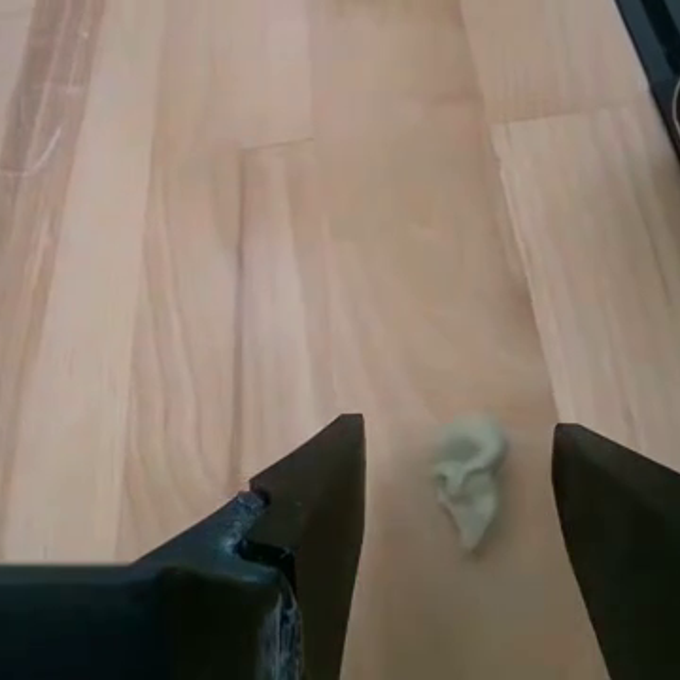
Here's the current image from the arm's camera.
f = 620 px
Input: Moving sideways, through which edge could the pale tan skull-like trinket leave the frame after the shorter trip: left or right?
(a) right (b) left
Output: (a)
Input: Which side of the image, right or left, is nearer to the pale tan skull-like trinket?
(a) right (b) left
Output: (a)
